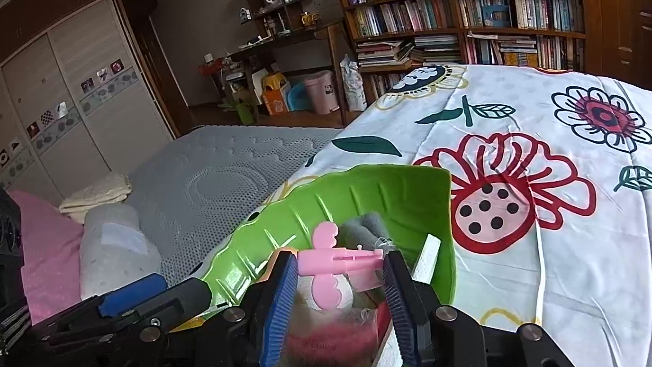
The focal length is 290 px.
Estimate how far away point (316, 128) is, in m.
1.26
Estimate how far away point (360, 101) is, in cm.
219.9
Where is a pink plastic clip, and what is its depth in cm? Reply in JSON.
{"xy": [328, 260], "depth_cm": 12.7}
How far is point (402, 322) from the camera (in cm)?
8.1
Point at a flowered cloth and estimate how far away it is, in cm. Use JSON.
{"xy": [585, 183], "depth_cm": 19.7}
